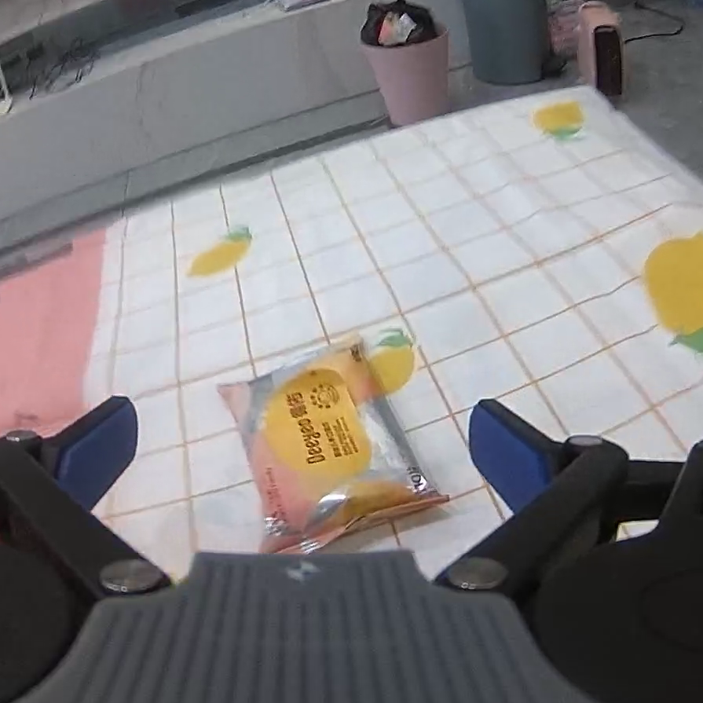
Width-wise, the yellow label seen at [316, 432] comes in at 4.8 cm.
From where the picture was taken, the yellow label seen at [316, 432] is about 28.9 cm away.
